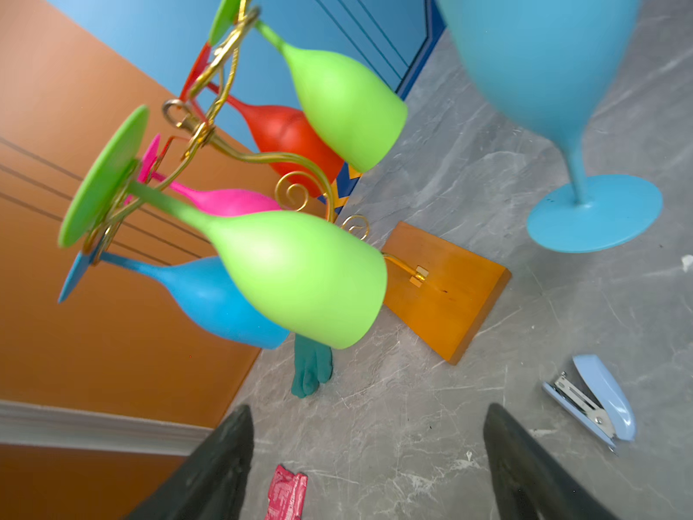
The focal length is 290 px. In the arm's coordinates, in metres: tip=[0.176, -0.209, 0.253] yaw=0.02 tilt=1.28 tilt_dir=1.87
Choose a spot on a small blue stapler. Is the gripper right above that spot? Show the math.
Small blue stapler: at (609, 419)
Where the gripper would land: (572, 477)
Gap right in the image ~ 0.043 m
Gap up in the image ~ 0.029 m
Image right, in the arm's axes = (cos(yaw), sin(yaw)) = (cos(0.02), sin(0.02)) = (1.000, 0.020)
Image up, in the arm's axes = (-sin(yaw), cos(yaw)) = (-0.020, 1.000)
Move = gap right * image right + gap up * image up = 0.043 * (1.000, 0.020) + 0.029 * (-0.020, 1.000) = (0.042, 0.030) m
Target = tip + move = (0.176, -0.209) + (0.042, 0.030) = (0.218, -0.179) m
Length of the move = sqrt(0.042**2 + 0.030**2) = 0.052 m
Lined up (within 0.02 m)? 0.052 >= 0.02, so no
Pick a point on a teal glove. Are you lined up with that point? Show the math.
Teal glove: at (314, 356)
Where the gripper would land: (572, 477)
Gap right in the image ~ -0.335 m
Gap up in the image ~ 0.184 m
Image right, in the arm's axes = (cos(yaw), sin(yaw)) = (cos(0.02), sin(0.02)) = (1.000, 0.020)
Image up, in the arm's axes = (-sin(yaw), cos(yaw)) = (-0.020, 1.000)
Move = gap right * image right + gap up * image up = -0.335 * (1.000, 0.020) + 0.184 * (-0.020, 1.000) = (-0.339, 0.177) m
Target = tip + move = (0.176, -0.209) + (-0.339, 0.177) = (-0.163, -0.032) m
Length of the move = sqrt((-0.339)**2 + 0.177**2) = 0.382 m
Lined up (within 0.02 m)? 0.382 >= 0.02, so no
